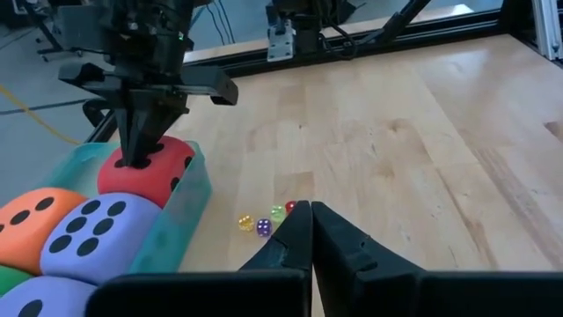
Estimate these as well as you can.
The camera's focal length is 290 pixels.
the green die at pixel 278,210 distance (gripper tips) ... 20.6 cm
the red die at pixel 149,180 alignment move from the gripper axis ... left by 13.8 cm, down by 5.4 cm
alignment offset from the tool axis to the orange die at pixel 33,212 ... left by 24.5 cm, down by 8.0 cm
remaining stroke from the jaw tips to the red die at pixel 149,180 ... 15.1 cm
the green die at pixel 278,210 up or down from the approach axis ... down
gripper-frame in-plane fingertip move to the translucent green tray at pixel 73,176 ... left by 28.7 cm, down by 8.9 cm
